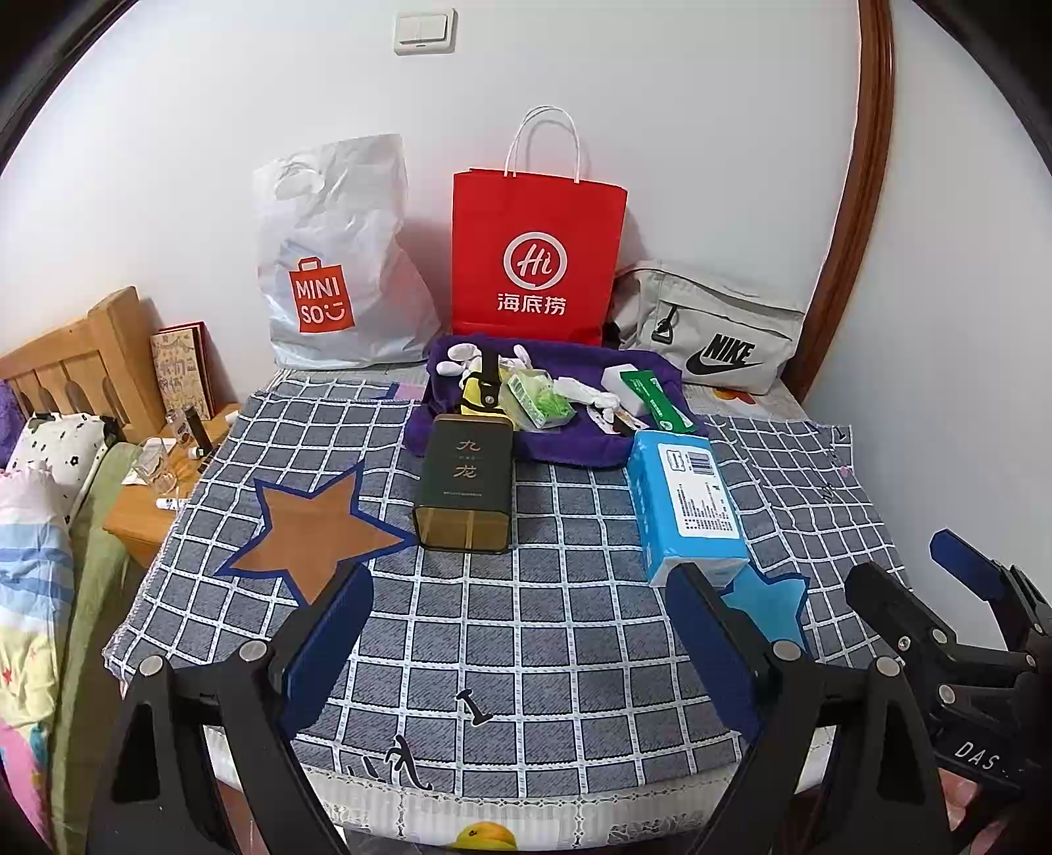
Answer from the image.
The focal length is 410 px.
Query: Ignoring how they appear in the image, which is bigger: the white Miniso bag located at (327, 262) or the dark tin box located at (467, 483)?
Result: white Miniso bag
Query: To get to the dark tin box located at (467, 483), must the blue tissue pack move right or left in the picture?
Result: left
Query: Quick one: in the image, is the purple tray located at (537, 447) right of the grey Nike pouch or left of it?
Result: left
Query: If the purple tray located at (537, 447) stays put, which way does the white Miniso bag located at (327, 262) go to reach it, right or left?
Result: right
Query: In the picture, would the red paper bag located at (535, 256) be moved right or left to get to the grey Nike pouch?
Result: right
Query: Compared with the grey Nike pouch, is the blue tissue pack closer to the camera or farther from it?
Result: closer
Query: Down or up: in the picture, where is the purple tray located at (537, 447) compared with the white Miniso bag located at (327, 262)?
Result: down
Query: The dark tin box located at (467, 483) doesn't move, so does the red paper bag located at (535, 256) have to travel farther from the camera or closer to the camera to get to it?
Result: closer
